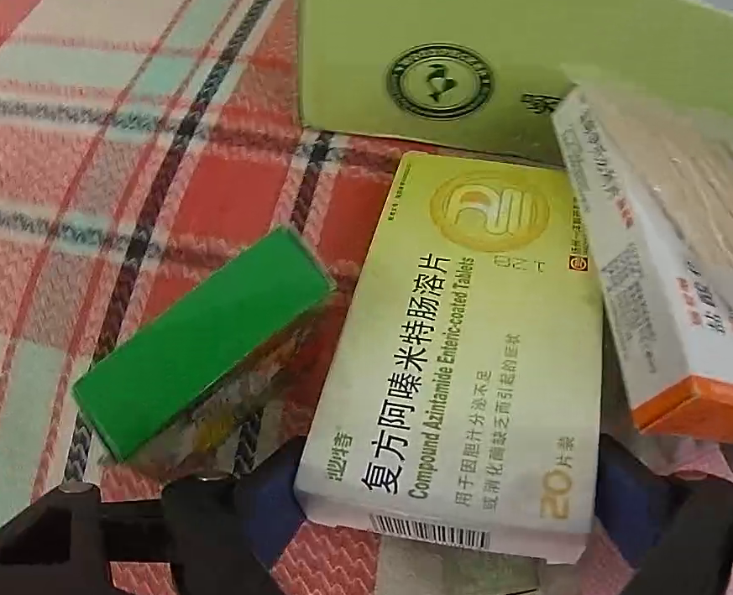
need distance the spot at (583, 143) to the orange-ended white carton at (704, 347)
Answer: About 7.5 cm apart.
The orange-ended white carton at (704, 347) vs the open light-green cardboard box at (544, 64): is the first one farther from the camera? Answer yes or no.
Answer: no
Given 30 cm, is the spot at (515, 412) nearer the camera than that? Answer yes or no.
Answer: yes
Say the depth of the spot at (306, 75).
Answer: Depth: 19.6 cm.
